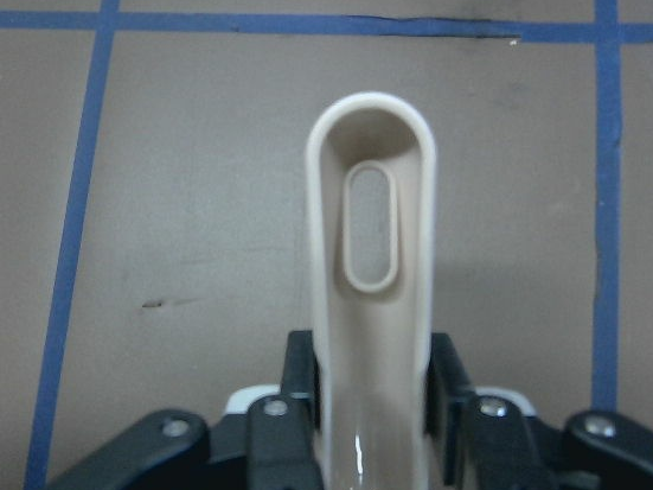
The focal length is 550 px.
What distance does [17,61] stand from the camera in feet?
0.949

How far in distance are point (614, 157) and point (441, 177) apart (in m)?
0.074

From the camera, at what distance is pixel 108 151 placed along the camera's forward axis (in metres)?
0.273

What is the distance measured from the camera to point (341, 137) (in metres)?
0.141

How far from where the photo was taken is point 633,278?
0.746ft

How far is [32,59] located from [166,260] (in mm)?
135

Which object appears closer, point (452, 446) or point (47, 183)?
point (452, 446)

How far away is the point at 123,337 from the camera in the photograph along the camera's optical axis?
10.04 inches

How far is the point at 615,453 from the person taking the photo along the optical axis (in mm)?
96

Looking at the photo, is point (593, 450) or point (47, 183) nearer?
point (593, 450)

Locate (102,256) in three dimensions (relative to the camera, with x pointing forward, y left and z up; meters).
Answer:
(0.263, 0.107, -0.006)

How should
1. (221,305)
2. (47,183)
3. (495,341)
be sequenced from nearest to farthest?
(495,341), (221,305), (47,183)

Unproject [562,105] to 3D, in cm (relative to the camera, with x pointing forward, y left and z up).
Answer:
(24.5, -10.6, 6.3)

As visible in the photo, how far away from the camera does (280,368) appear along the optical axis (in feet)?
0.796

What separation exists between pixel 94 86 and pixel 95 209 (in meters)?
0.066

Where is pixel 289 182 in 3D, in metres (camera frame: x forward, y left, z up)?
(0.258, 0.017, 0.030)

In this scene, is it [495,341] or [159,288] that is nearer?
[495,341]

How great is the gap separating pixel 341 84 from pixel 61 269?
0.161 metres

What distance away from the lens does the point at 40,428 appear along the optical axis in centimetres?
25.6

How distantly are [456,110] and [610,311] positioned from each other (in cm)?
10.9

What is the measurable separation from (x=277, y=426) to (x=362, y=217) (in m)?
0.158

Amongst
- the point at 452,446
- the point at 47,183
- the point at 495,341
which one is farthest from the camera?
the point at 47,183

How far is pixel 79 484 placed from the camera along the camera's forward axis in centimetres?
8.6
